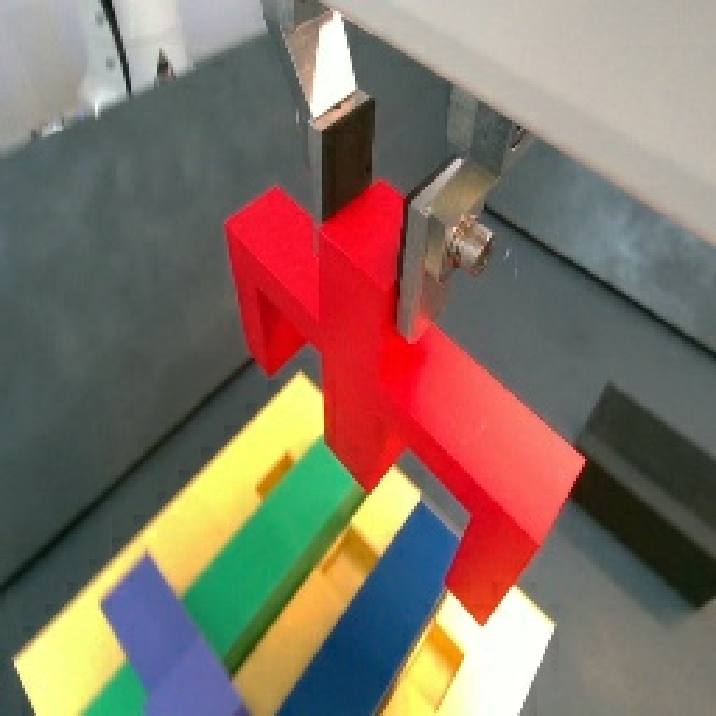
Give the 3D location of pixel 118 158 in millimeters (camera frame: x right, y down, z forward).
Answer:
(-198, -131, 373)

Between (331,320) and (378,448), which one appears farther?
(378,448)

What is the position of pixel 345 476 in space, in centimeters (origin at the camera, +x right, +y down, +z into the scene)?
(-0.3, 5.8, 29.1)

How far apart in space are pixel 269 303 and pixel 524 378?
31.8 cm

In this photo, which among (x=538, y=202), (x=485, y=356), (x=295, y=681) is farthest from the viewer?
(x=538, y=202)

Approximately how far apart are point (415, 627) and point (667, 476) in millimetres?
275

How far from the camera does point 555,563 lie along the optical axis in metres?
0.349

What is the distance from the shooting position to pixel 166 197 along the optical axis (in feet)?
1.299

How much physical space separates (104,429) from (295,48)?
0.325m

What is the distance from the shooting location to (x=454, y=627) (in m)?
0.271

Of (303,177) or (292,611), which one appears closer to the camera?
(292,611)

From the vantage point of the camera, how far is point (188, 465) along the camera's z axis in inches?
15.13

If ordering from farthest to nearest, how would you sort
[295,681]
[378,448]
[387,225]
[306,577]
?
[306,577]
[295,681]
[378,448]
[387,225]

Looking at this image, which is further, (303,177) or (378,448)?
(303,177)

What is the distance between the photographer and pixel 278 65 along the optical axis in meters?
0.464

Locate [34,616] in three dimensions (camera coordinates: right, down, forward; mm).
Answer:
(-230, 140, 317)

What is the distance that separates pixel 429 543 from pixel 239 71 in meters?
0.381

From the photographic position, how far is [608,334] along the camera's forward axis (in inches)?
19.10

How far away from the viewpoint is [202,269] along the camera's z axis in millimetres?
414

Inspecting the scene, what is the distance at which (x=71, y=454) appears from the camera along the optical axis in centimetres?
34.7

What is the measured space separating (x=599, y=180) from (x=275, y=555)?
50.6 cm

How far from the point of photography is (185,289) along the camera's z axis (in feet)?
1.327

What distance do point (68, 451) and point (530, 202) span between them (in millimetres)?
548
